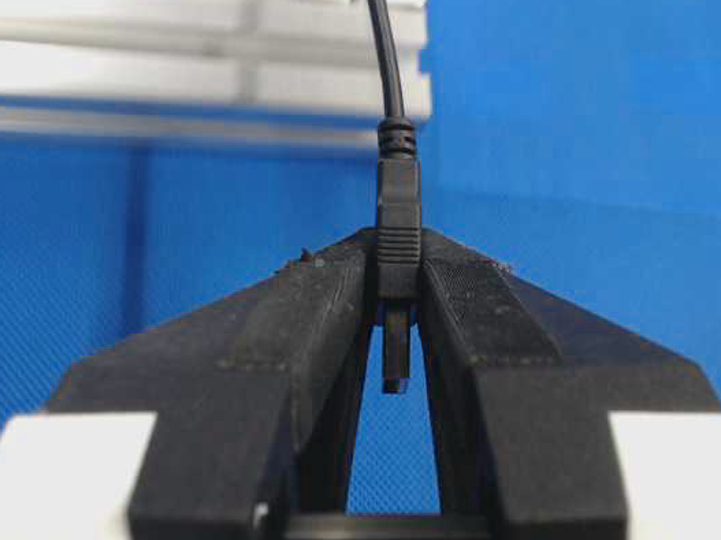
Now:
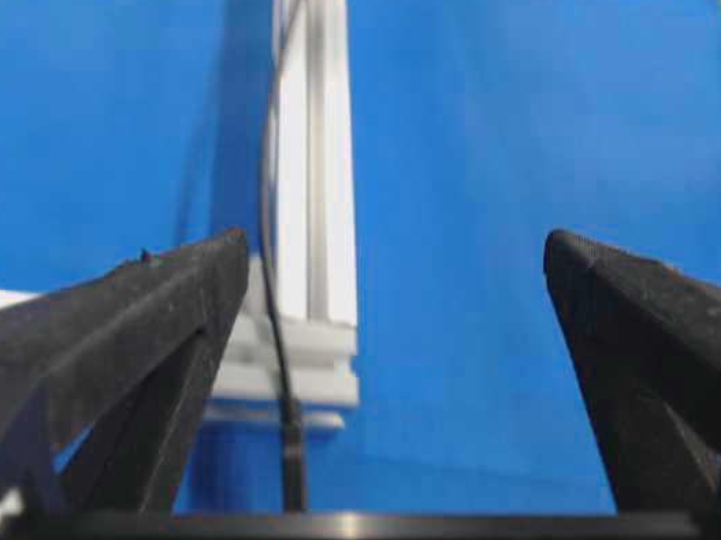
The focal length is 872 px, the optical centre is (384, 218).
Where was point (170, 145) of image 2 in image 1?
out of view
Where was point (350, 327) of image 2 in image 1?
[417, 9]
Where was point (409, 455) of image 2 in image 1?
[500, 190]
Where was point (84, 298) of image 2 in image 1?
on the gripper
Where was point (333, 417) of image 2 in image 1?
hidden
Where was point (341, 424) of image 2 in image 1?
hidden
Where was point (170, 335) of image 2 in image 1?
on the gripper
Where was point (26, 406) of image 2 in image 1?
on the gripper
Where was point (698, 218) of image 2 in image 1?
out of view
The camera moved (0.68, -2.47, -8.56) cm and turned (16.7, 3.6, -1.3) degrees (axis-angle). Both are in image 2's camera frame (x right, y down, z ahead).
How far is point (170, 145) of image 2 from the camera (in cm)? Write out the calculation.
Match in image 1: out of view, so can't triangulate
Estimated depth ~ 35.6 cm
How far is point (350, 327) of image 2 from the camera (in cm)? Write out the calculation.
Match in image 1: (417, 9)
Lens distortion: small
Corrected for the turn = (417, 9) rotated by (-16.7, -3.6, 1.3) degrees = (363, 267)
Disparity in y = 267 - 327 = -60 px
Pixels from centre = 267 - 218 = 49 px
Depth = (focal length * move down - pixels from centre * move ahead) / disparity = (872 * (-2.47) - 49 * (-8.56)) / (-60) = (-2153.84 - (-419.44)) / (-60) = -1734.4 / (-60) = 28.9 cm
